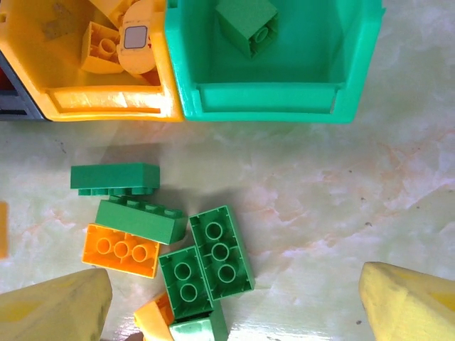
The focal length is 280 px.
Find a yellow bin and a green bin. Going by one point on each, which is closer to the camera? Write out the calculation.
Yellow bin: pixel (106, 103), depth ≈ 21.3 cm
Green bin: pixel (264, 99), depth ≈ 19.0 cm
Comparison: 19.0 < 21.3
Answer: green bin
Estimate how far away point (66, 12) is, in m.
0.232
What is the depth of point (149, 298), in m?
0.231
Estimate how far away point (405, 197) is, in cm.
20.4
